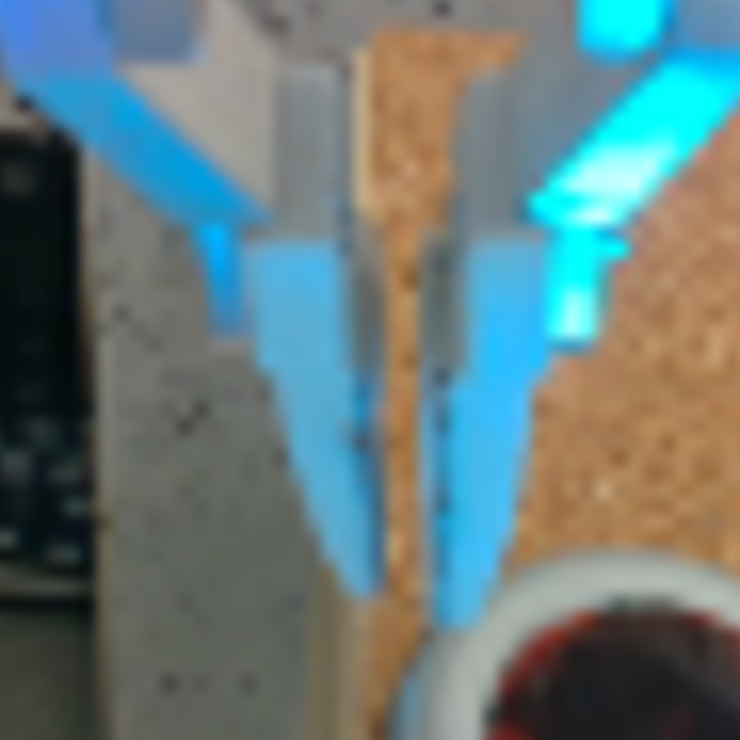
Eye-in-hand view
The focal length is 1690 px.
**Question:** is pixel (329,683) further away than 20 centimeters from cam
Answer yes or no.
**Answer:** Yes.

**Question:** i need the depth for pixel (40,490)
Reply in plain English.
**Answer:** 185 centimeters or so.

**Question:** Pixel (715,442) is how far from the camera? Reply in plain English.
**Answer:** Pixel (715,442) sits about 31 centimeters away.

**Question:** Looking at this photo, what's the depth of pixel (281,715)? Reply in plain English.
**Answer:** It's about 156 centimeters away.

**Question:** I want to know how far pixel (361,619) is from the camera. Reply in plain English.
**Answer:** Roughly 27 centimeters from the viewpoint.

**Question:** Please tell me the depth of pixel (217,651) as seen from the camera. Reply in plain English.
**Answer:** Maybe 149 centimeters.

